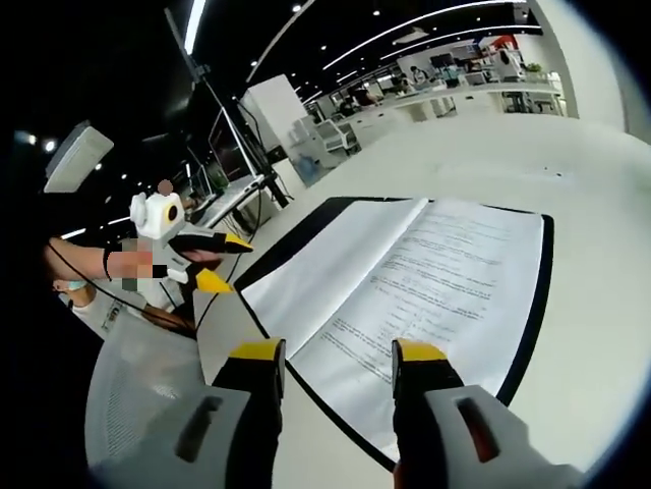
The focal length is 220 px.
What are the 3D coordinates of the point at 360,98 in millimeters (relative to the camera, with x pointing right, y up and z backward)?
(606, 3465, -4041)

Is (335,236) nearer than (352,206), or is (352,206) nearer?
(335,236)

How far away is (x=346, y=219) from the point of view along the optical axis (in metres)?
0.41

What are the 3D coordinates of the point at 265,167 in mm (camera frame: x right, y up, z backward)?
(-213, 254, -614)

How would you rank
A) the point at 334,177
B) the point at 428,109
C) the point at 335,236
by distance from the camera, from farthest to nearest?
the point at 428,109, the point at 334,177, the point at 335,236

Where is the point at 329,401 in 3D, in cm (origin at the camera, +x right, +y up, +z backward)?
(-0.5, -13.4, -15.4)

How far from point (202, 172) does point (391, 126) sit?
2076 mm

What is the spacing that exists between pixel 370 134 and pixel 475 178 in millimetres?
2624

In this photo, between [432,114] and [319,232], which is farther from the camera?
[432,114]

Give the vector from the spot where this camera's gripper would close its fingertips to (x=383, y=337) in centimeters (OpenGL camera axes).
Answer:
(4.1, -1.9, -5.5)

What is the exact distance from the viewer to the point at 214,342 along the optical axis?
0.977ft

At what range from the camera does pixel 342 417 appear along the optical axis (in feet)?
0.45

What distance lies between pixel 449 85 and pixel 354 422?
594.8 cm

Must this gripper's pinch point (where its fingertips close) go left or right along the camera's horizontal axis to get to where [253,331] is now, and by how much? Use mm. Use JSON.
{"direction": "left", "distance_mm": 121}

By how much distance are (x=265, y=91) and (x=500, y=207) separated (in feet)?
16.20

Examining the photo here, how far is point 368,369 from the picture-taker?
0.16 metres

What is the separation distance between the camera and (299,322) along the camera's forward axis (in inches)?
9.72

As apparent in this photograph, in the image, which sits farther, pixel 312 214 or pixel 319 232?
pixel 312 214

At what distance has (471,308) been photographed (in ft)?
0.52

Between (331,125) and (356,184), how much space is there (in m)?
2.89

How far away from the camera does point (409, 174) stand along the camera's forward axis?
44.1 centimetres

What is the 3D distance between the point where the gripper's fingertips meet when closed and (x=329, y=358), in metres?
0.08

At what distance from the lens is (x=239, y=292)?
38.5cm

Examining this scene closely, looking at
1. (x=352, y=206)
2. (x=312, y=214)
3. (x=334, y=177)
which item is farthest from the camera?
(x=334, y=177)

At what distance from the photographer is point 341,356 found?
0.18 metres

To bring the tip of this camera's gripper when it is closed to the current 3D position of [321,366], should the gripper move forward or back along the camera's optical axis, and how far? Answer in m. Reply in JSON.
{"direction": "forward", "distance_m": 0.060}

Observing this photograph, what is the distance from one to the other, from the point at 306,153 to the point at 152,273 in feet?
13.43
